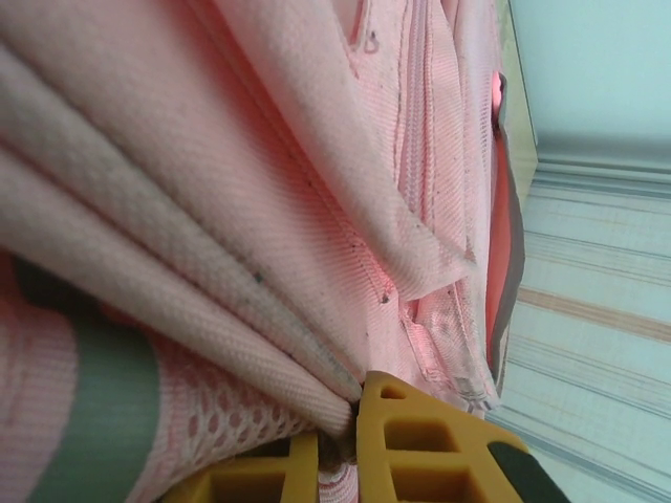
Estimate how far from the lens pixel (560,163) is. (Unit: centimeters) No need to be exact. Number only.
76
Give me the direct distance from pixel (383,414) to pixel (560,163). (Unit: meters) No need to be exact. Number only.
0.83
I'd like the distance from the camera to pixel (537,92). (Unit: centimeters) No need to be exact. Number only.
69
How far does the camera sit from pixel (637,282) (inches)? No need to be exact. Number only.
25
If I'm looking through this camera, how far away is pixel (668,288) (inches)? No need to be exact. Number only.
24
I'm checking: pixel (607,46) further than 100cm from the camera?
no
